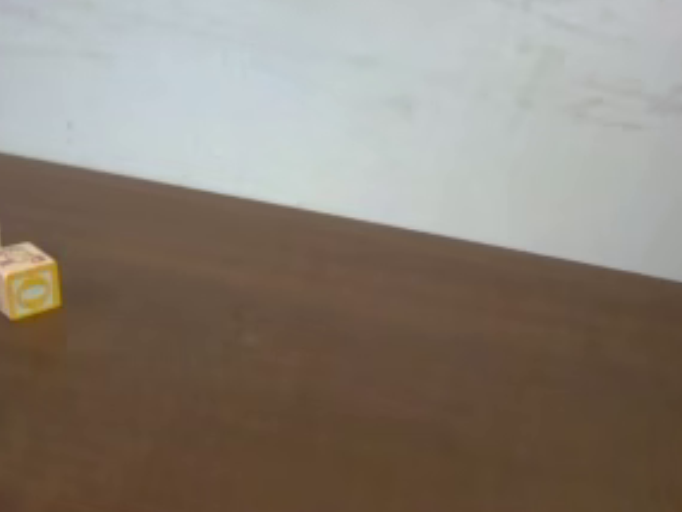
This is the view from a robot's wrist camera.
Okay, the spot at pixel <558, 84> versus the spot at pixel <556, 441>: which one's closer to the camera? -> spot at pixel <556, 441>
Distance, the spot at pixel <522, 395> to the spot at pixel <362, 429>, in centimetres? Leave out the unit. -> 10.3
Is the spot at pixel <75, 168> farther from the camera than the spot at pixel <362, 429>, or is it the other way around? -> spot at pixel <75, 168>
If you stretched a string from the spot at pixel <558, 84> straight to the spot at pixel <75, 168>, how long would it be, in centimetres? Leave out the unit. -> 39.3
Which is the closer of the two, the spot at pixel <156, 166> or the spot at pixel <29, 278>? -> spot at pixel <29, 278>
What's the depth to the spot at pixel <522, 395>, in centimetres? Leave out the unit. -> 43.5
